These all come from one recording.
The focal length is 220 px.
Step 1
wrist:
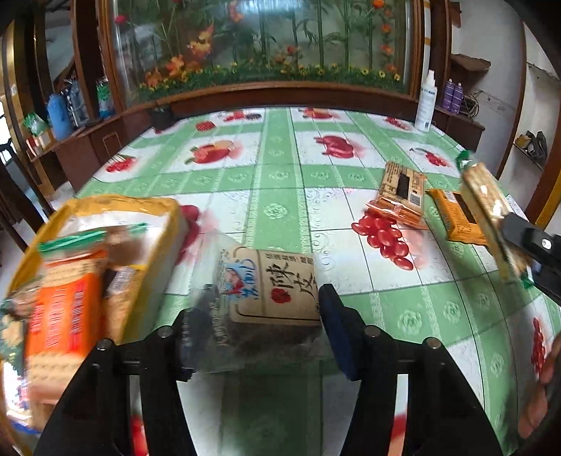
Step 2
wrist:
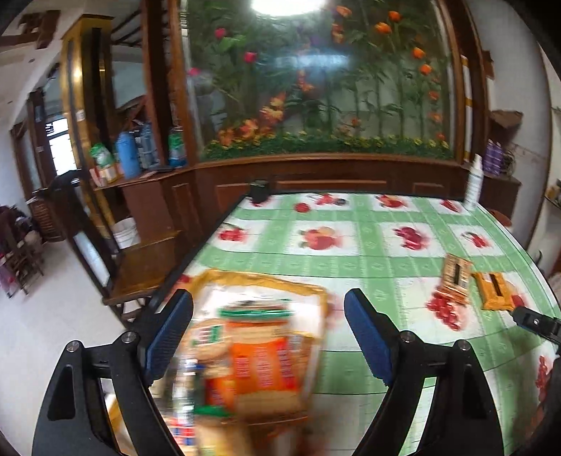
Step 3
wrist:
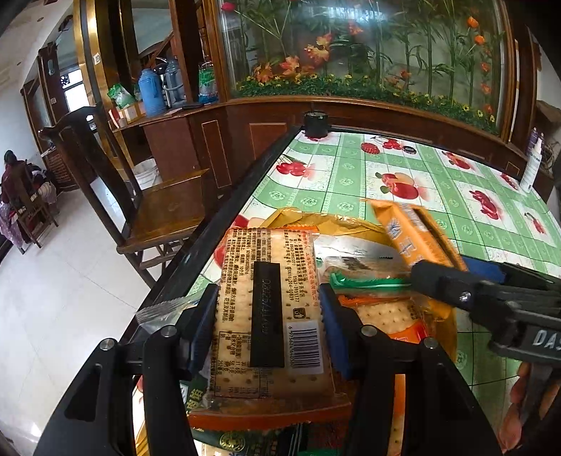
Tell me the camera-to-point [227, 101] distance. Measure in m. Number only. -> 1.135
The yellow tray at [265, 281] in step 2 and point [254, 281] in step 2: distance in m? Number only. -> 0.016
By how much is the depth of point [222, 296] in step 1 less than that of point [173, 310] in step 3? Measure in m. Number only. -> 0.022
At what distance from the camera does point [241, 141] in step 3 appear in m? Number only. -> 1.290
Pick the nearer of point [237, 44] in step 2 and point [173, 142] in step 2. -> point [237, 44] in step 2
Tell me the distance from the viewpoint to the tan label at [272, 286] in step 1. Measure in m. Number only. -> 0.107
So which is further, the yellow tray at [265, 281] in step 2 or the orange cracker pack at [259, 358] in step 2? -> yellow tray
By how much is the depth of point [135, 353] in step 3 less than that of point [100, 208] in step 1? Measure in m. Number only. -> 0.131
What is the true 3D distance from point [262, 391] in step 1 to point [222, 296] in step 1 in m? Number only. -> 0.072
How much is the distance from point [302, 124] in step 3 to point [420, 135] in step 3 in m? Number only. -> 0.858
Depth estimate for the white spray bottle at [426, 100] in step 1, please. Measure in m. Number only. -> 0.391
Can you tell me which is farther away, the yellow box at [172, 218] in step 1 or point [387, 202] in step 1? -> point [387, 202] in step 1
